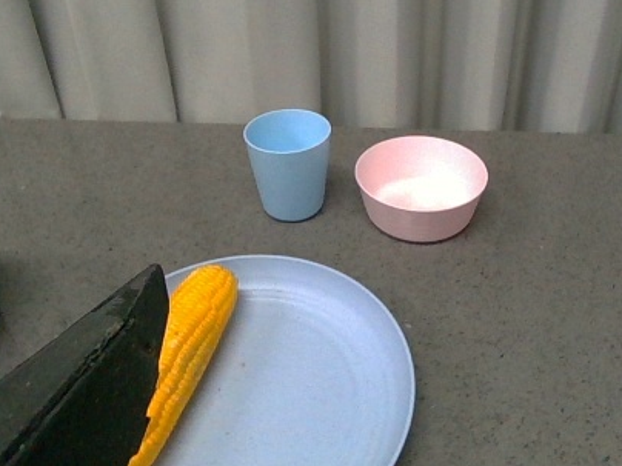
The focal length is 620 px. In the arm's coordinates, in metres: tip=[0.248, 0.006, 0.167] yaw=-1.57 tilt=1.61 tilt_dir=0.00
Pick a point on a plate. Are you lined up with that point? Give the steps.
Plate: at (299, 412)
Spot straight below the gripper: below the picture
Gap right in the picture ~ -0.052 m
Gap up in the picture ~ 0.188 m
Picture right, in the arm's axes = (cos(yaw), sin(yaw)) = (cos(-1.57), sin(-1.57)) = (0.001, -1.000)
Picture up, in the arm's axes = (-sin(yaw), cos(yaw)) = (1.000, 0.001)
Move = gap right * picture right + gap up * picture up = -0.052 * (0.001, -1.000) + 0.188 * (1.000, 0.001) = (0.188, 0.052) m
Goal = tip + move = (0.248, 0.006) + (0.188, 0.052) = (0.436, 0.058) m
Length of the move = sqrt(0.188**2 + 0.052**2) = 0.195 m
Lined up (within 0.02 m)? 0.195 >= 0.02, so no
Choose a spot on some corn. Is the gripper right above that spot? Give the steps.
Corn: at (203, 300)
Spot straight below the gripper: below the picture
Gap right in the picture ~ -0.119 m
Gap up in the picture ~ 0.244 m
Picture right, in the arm's axes = (cos(yaw), sin(yaw)) = (cos(-1.57), sin(-1.57)) = (0.001, -1.000)
Picture up, in the arm's axes = (-sin(yaw), cos(yaw)) = (1.000, 0.001)
Move = gap right * picture right + gap up * picture up = -0.119 * (0.001, -1.000) + 0.244 * (1.000, 0.001) = (0.244, 0.119) m
Goal = tip + move = (0.248, 0.006) + (0.244, 0.119) = (0.492, 0.125) m
Length of the move = sqrt(0.244**2 + 0.119**2) = 0.271 m
Lined up (within 0.02 m)? 0.271 >= 0.02, so no
